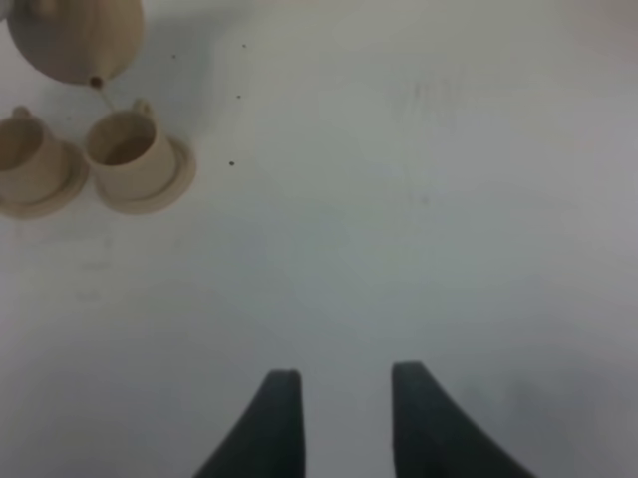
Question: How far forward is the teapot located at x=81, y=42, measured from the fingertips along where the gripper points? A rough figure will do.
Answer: 31 centimeters

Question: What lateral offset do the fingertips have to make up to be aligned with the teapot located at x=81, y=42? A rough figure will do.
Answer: 16 centimeters to the left

